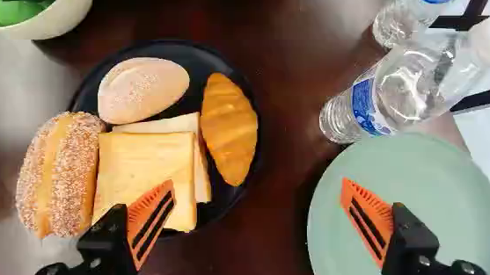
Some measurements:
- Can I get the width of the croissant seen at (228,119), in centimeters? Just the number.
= 6
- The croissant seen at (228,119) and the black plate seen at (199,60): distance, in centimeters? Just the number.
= 11
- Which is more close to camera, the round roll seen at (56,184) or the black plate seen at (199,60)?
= round roll
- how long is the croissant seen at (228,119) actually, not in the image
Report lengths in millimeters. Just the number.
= 127
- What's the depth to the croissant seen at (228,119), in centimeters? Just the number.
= 24
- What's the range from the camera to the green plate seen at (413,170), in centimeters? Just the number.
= 27
